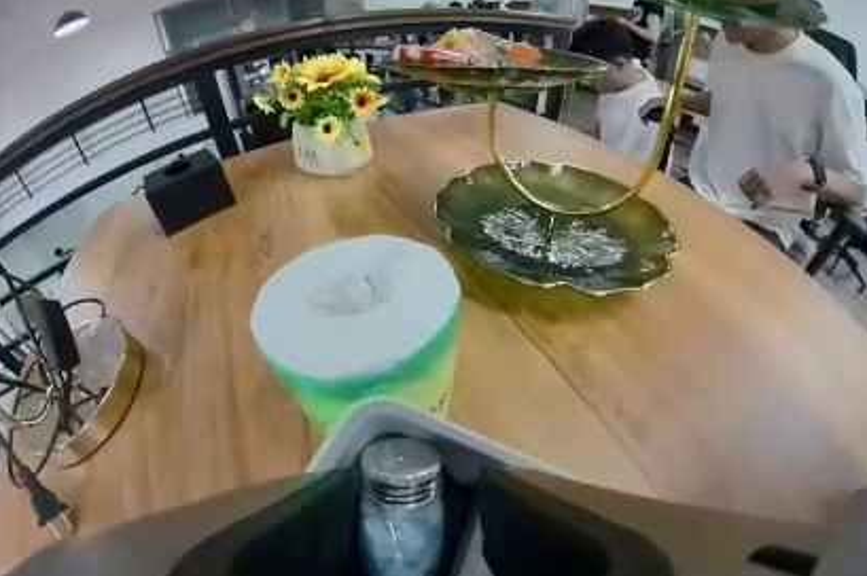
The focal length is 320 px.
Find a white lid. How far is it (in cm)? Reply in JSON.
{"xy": [355, 335], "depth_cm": 12.7}
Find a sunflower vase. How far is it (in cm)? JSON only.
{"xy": [323, 119], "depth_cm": 36.8}
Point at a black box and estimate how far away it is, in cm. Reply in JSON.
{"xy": [187, 191], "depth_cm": 37.8}
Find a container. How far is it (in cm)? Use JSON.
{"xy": [359, 422], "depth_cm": 12.1}
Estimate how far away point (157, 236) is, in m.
0.401
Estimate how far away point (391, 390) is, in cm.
12.7
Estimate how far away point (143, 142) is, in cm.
349.9
